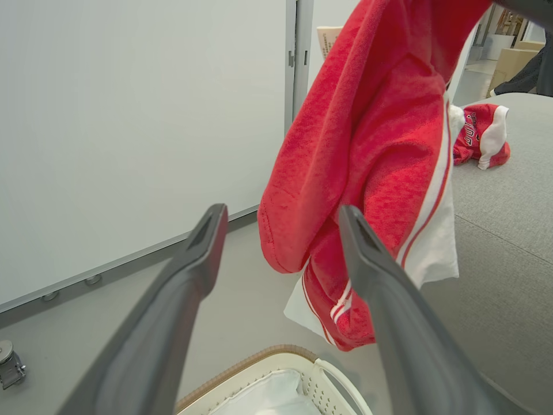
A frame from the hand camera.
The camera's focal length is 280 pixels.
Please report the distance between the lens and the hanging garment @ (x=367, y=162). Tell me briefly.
Estimated at 175 millimetres.
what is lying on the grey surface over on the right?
a crumpled red and white garment
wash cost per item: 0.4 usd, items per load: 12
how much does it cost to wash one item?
0.4 usd
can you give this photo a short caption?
red and white clothing held up near a basket
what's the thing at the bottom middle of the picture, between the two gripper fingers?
a cream laundry basket
